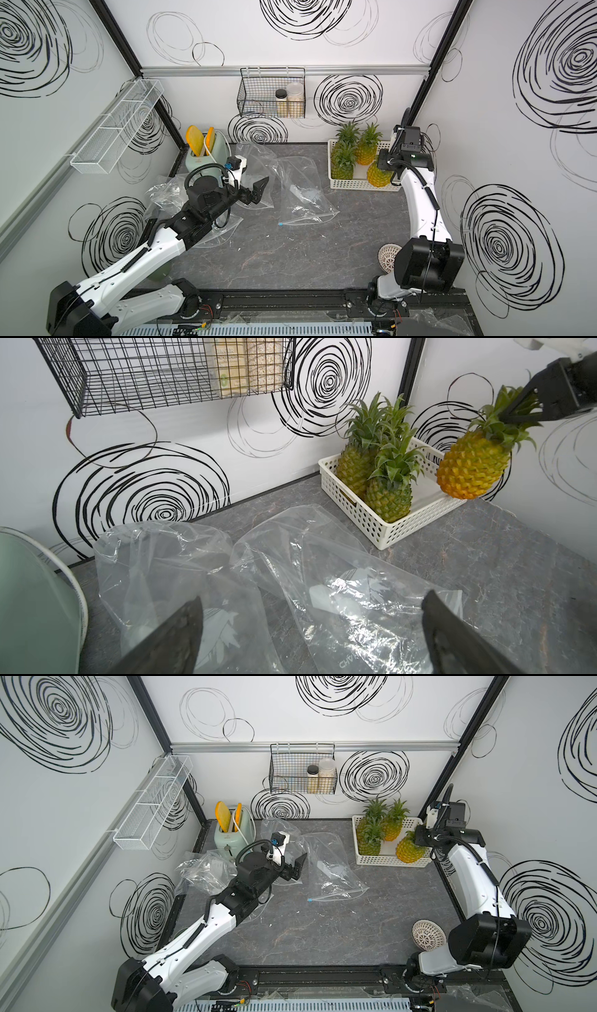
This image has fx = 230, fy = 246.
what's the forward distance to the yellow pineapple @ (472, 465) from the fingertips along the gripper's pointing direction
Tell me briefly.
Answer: Close to 32.4cm.
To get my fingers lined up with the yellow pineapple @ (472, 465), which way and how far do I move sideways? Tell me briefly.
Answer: 29.5cm right.
